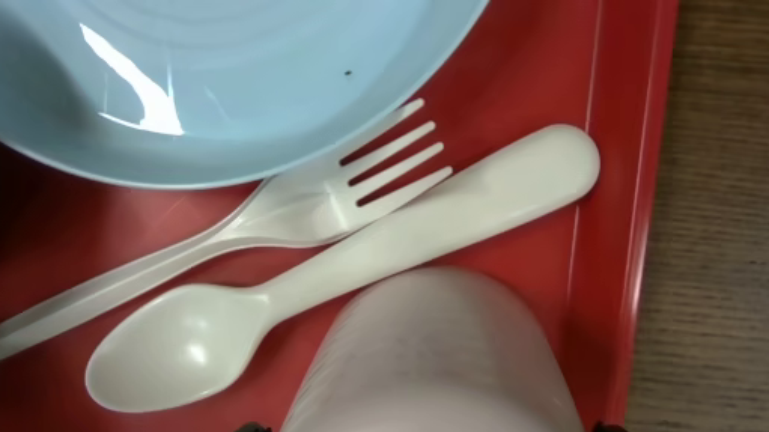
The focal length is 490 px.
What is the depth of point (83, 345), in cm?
15.4
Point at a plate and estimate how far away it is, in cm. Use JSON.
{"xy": [163, 92], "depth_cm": 14.3}
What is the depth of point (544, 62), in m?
0.140
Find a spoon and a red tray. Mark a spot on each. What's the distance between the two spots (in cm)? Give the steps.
Spoon: pixel (172, 355), depth ~ 14.4 cm
Red tray: pixel (560, 60), depth ~ 14.0 cm
Difference across the image ~ 14.3 cm
Depth difference = 14.4 - 14.0 = 0.4 cm
Distance = sqrt(difference across the image**2 + depth difference**2) = sqrt(14.3**2 + 0.4**2) = 14.3 cm
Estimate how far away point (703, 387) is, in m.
0.151
